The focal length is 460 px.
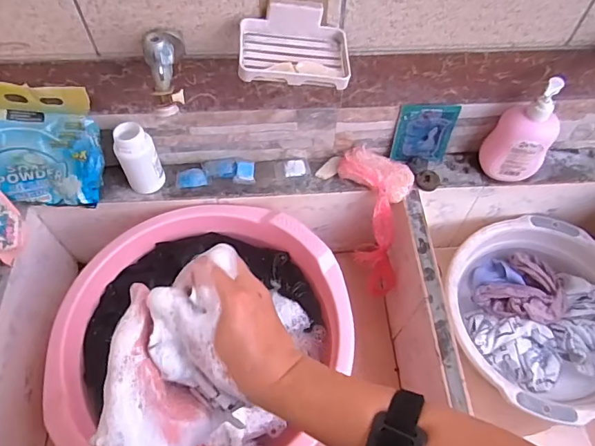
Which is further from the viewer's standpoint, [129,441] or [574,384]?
[574,384]

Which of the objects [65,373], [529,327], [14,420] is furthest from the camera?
[529,327]

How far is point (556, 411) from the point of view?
25.67 inches

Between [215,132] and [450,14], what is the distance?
1.198 feet

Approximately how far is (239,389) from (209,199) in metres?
0.434

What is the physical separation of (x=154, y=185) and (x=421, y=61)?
43.7 centimetres

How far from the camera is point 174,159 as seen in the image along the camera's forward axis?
2.461ft

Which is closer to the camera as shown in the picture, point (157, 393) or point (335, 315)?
point (157, 393)

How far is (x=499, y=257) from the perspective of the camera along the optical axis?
84.0 centimetres

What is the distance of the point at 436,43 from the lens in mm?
595

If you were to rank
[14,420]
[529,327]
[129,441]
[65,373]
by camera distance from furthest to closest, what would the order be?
[529,327] > [14,420] > [65,373] > [129,441]

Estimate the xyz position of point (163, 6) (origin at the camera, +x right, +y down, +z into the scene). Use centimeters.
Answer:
(-15.3, -24.8, 52.5)

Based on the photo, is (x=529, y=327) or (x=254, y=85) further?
(x=529, y=327)

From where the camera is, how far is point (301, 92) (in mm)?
652

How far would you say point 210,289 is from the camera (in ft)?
1.148

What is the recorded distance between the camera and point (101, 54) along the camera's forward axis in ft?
1.891

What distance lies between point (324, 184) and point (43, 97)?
1.378 ft

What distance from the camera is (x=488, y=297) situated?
790mm

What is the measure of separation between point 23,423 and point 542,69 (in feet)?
2.971

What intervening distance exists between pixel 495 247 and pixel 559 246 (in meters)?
0.105

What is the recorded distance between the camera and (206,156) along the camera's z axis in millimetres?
753

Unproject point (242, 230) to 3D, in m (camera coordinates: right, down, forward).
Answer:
(-0.088, 0.013, 0.733)

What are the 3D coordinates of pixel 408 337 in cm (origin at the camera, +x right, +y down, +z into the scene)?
(17.8, 18.5, 73.6)
